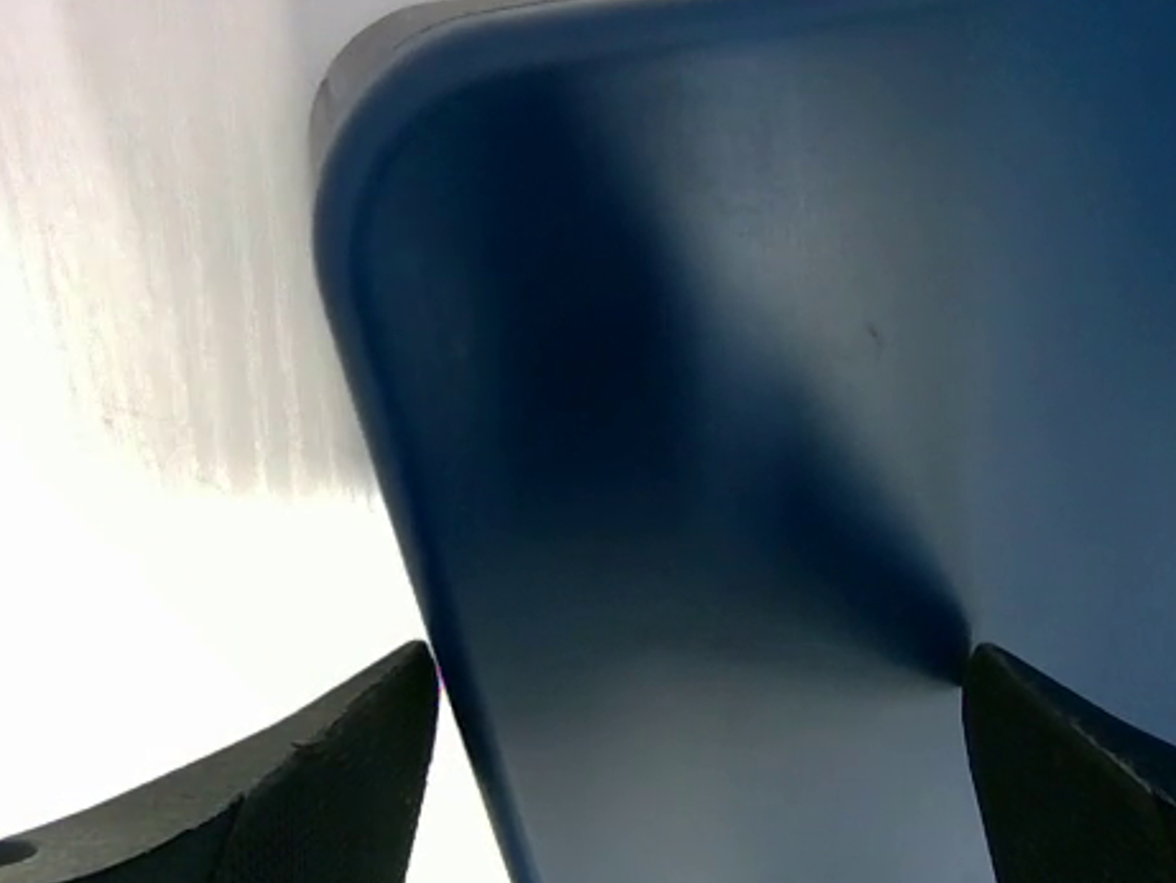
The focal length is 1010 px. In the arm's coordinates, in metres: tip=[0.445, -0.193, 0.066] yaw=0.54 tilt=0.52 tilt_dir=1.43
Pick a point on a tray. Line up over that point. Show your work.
Tray: pixel (769, 570)
Going straight down, the gripper lands at: (696, 671)
Offset right in the image: about 0.005 m
Offset up in the image: about 0.024 m
Image right, in the arm's axes = (cos(yaw), sin(yaw)) = (cos(0.54), sin(0.54)) = (0.858, 0.514)
Image up, in the arm's axes = (-sin(yaw), cos(yaw)) = (-0.514, 0.858)
Move = offset right * image right + offset up * image up = 0.005 * (0.858, 0.514) + 0.024 * (-0.514, 0.858) = (-0.008, 0.023) m
New position = tip + move = (0.445, -0.193) + (-0.008, 0.023) = (0.437, -0.170) m
Length of the move = sqrt((-0.008)^2 + 0.023^2) = 0.024 m
Lined up already (within 0.02 m)? 0.024 >= 0.02, so no
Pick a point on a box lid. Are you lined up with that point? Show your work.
Box lid: pixel (922, 391)
Going straight down, the gripper lands at: (696, 671)
Offset right in the image: about 0.025 m
Offset up in the image: about 0.046 m
Image right, in the arm's axes = (cos(yaw), sin(yaw)) = (cos(0.54), sin(0.54)) = (0.858, 0.514)
Image up, in the arm's axes = (-sin(yaw), cos(yaw)) = (-0.514, 0.858)
Move = offset right * image right + offset up * image up = 0.025 * (0.858, 0.514) + 0.046 * (-0.514, 0.858) = (-0.002, 0.052) m
New position = tip + move = (0.445, -0.193) + (-0.002, 0.052) = (0.443, -0.141) m
Length of the move = sqrt((-0.002)^2 + 0.052^2) = 0.052 m
Lined up (within 0.02 m)? 0.052 >= 0.02, so no
